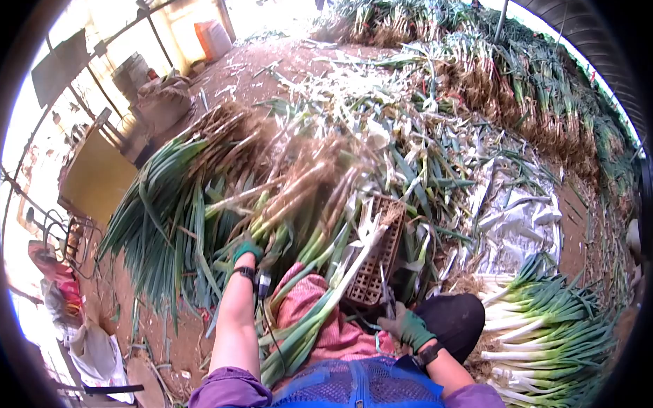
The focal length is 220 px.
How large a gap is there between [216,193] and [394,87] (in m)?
1.308

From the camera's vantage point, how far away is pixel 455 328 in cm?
37.7

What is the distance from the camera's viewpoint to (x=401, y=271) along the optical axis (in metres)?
0.805

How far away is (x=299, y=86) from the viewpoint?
1428 mm

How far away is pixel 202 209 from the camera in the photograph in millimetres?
705

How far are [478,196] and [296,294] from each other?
1026 mm

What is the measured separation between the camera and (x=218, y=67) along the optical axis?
1.854 metres

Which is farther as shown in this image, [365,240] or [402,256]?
[402,256]

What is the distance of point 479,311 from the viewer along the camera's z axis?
1.268ft

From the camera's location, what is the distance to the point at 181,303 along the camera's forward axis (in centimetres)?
68.4

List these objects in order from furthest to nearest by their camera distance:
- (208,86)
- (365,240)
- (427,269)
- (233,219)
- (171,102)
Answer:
(208,86) → (171,102) → (427,269) → (233,219) → (365,240)

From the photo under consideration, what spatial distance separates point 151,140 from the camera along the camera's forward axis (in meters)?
1.425

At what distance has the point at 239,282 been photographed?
42.1cm

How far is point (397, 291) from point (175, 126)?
2037 millimetres

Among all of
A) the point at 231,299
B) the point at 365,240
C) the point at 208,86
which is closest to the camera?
the point at 231,299

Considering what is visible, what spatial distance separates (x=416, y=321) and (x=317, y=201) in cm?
51.5

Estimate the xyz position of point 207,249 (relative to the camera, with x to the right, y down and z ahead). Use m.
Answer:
(-0.457, 0.172, 0.722)

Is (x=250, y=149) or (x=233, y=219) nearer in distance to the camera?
(x=233, y=219)

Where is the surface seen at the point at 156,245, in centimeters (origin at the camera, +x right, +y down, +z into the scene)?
(-67.8, 16.3, 64.8)

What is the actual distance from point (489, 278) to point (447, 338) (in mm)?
618

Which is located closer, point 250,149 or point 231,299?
point 231,299

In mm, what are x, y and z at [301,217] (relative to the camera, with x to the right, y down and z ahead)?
(-81, 45, 699)

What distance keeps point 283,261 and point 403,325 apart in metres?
0.405
